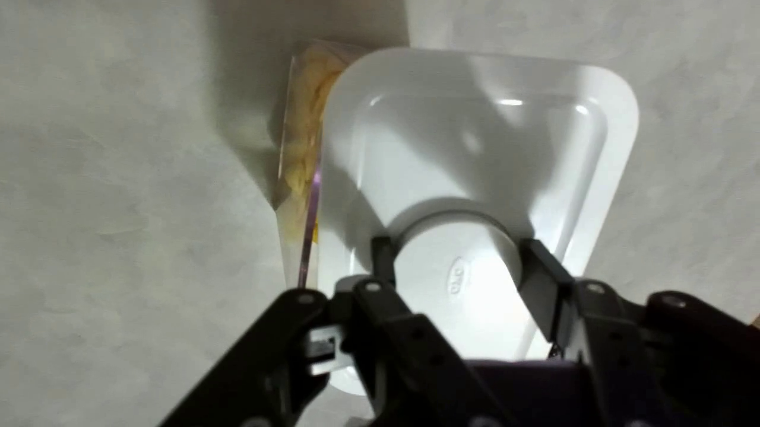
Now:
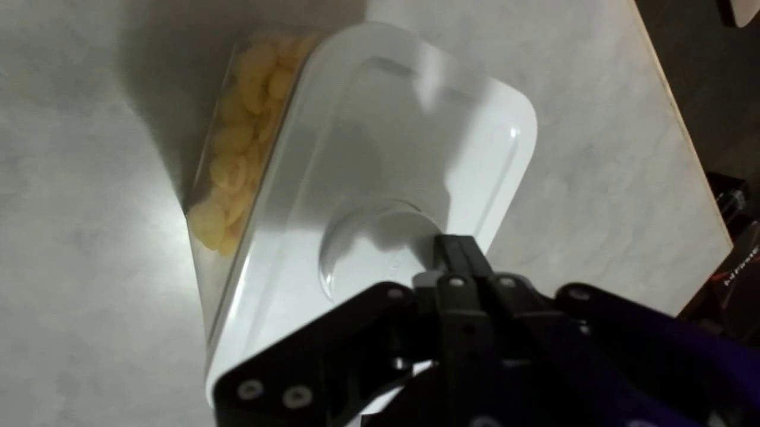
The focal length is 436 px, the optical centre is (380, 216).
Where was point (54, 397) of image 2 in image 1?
[208, 363]
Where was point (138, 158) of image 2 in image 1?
[216, 185]
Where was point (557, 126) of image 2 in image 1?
[632, 52]
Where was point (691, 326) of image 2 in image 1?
on the gripper
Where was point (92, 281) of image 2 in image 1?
[210, 281]
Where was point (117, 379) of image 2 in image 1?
hidden
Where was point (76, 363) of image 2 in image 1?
[216, 339]
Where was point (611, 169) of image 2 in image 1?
[718, 81]
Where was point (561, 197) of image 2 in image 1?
[652, 127]
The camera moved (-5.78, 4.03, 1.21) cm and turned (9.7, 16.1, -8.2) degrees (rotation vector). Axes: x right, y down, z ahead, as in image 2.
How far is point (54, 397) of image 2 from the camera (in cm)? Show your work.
In image 1: (208, 363)
Lens distortion: small
Corrected for the turn = (208, 363) rotated by (-9.7, -16.1, 8.2) degrees = (-12, 445)
Disparity in x = -12 - 54 = -66 px
Pixels from centre = -12 - 380 = -392 px
Depth = (focal length × move right - pixels from centre × move ahead) / disparity = (436 × (-5.78) - (-392) × 1.21) / (-66) = (-2520.08 - (-474.32)) / (-66) = -2045.76 / (-66) = 31.0 cm
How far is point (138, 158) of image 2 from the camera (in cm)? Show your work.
In image 1: (216, 185)
Lens distortion: small
Corrected for the turn = (216, 185) rotated by (-9.7, -16.1, 8.2) degrees = (58, 224)
Disparity in x = 58 - 138 = -80 px
Pixels from centre = 58 - 380 = -322 px
Depth = (focal length × move right - pixels from centre × move ahead) / disparity = (436 × (-5.78) - (-322) × 1.21) / (-80) = (-2520.08 - (-389.62)) / (-80) = -2130.46 / (-80) = 26.6 cm
